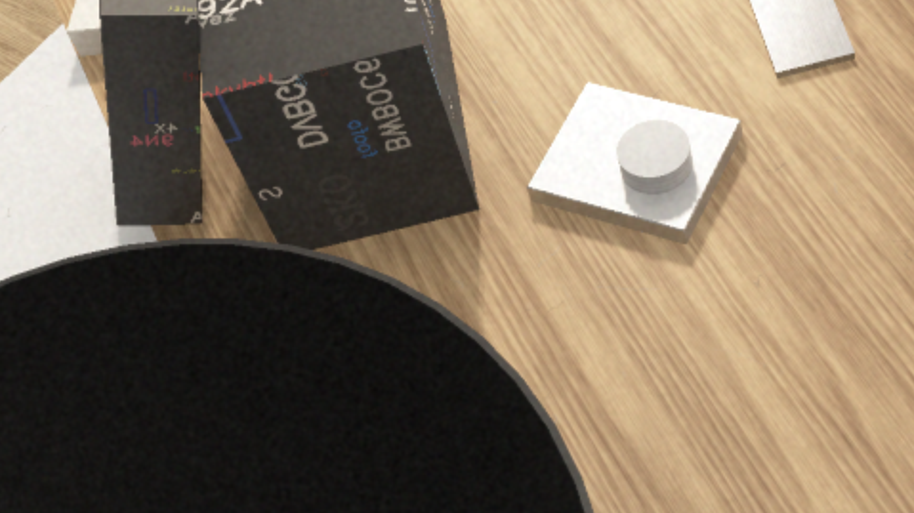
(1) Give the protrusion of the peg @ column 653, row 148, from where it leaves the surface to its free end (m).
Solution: 0.010 metres
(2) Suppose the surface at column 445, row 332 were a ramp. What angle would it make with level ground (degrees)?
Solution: 88 degrees
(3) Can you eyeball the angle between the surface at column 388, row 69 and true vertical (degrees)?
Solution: 0 degrees
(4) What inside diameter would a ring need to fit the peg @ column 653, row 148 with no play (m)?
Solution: 0.026 metres
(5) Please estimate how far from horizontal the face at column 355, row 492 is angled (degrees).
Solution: 72 degrees
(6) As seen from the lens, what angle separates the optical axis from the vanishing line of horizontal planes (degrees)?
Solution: 52 degrees
